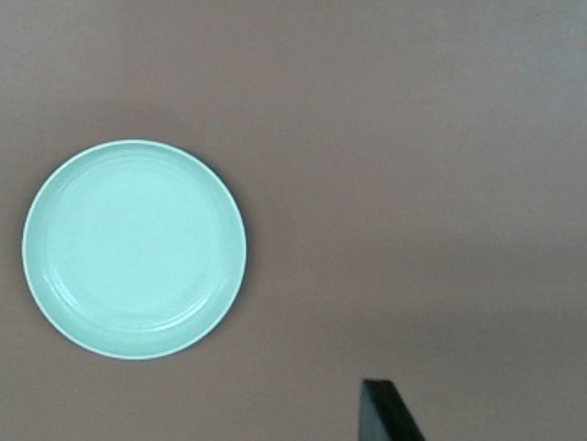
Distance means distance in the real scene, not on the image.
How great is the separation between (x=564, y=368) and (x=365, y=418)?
57.7cm

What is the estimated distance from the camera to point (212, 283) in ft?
1.961

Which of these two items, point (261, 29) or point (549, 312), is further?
point (549, 312)

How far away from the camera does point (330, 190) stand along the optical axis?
604 mm

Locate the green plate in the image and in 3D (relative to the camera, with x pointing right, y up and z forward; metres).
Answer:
[135, 247], at (-0.146, -0.024, 0.587)

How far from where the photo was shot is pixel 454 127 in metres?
0.608

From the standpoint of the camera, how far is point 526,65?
23.87 inches

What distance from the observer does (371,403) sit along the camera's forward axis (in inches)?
5.62

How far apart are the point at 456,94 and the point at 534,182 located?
11.2 centimetres

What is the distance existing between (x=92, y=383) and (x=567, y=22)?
55.5 centimetres

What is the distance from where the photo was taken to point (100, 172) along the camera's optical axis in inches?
22.26

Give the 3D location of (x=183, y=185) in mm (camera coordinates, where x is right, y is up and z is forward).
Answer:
(-100, 32, 579)

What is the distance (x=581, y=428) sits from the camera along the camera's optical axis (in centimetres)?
67.8

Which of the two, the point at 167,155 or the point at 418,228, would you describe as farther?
the point at 418,228

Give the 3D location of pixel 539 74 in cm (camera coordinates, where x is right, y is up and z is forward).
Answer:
(22.5, 13.6, 60.9)

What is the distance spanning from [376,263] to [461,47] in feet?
0.701

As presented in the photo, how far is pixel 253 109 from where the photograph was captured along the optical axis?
1.904 ft

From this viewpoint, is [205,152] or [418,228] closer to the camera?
[205,152]
